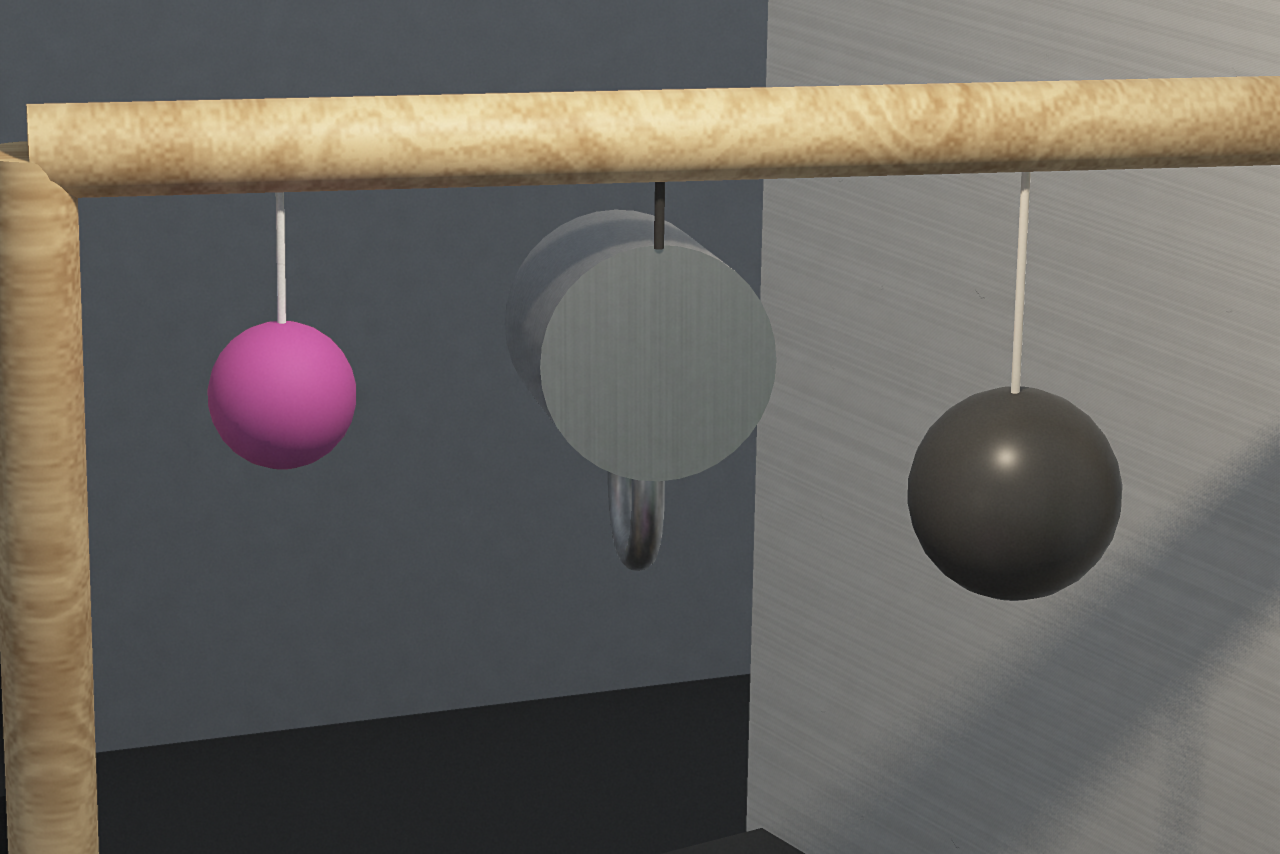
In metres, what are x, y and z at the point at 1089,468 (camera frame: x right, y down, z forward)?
(0.133, 0.012, 1.058)

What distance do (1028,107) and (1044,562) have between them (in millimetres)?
135

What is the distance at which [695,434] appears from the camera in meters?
1.051

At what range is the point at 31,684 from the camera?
40.52 inches

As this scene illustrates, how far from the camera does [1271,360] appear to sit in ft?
4.178

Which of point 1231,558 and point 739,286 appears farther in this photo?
point 1231,558

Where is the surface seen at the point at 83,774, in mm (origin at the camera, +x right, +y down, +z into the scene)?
(-163, 102, 1044)

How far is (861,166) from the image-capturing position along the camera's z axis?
1031 mm

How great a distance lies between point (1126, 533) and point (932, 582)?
0.129m

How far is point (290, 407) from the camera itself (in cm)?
100.9

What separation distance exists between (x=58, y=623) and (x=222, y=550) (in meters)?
2.808

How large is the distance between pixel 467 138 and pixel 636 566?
0.508ft

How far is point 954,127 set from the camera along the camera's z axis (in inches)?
40.57

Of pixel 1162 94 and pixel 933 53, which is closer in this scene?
pixel 1162 94

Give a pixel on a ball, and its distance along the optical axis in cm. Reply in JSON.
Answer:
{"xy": [1014, 493], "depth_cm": 105.0}

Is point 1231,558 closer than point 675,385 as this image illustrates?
No

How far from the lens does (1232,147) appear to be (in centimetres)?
104.8

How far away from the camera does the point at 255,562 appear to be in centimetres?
383.5
